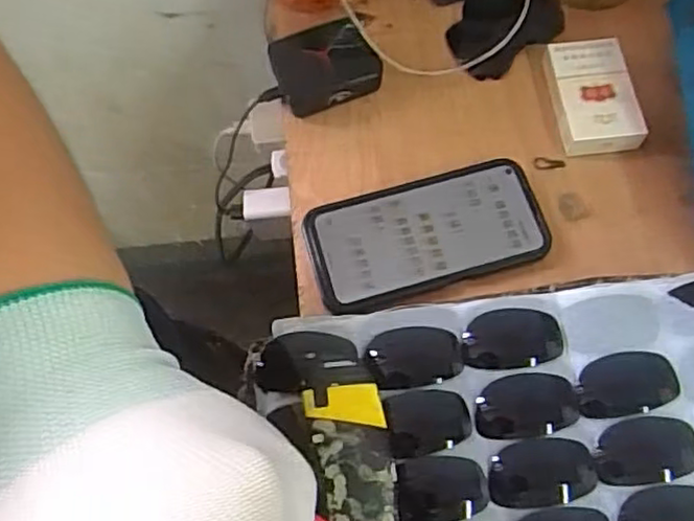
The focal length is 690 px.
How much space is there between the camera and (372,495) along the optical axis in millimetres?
332

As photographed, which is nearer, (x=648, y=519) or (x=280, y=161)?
(x=648, y=519)

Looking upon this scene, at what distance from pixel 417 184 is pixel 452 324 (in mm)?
150

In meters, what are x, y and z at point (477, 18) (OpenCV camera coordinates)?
(0.108, -0.200, 0.567)

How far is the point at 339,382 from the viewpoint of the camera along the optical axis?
1.142 feet

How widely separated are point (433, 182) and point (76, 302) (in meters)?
0.336

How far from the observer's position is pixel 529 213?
489 mm

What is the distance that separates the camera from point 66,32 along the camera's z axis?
73.6 centimetres

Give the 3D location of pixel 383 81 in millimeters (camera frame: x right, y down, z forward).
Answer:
(29, -141, 542)

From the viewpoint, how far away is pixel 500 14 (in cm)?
57.1

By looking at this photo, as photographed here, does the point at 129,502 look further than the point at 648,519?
No

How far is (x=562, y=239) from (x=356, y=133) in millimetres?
174

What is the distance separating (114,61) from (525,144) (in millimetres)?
490

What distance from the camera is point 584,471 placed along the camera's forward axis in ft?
1.267

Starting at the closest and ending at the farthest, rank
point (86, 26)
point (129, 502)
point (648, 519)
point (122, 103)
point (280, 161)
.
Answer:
1. point (129, 502)
2. point (648, 519)
3. point (280, 161)
4. point (86, 26)
5. point (122, 103)

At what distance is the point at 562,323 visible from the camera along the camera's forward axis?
0.384 m

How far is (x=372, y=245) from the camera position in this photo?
1.586 ft

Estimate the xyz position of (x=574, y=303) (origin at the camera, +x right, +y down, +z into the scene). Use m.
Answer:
(0.129, 0.025, 0.385)

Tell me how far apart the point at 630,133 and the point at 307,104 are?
0.793 feet

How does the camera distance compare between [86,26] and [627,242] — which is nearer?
[627,242]

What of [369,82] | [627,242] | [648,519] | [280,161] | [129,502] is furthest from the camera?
[280,161]

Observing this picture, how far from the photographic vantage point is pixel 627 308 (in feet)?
1.249

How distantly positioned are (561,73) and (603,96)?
1.43 inches
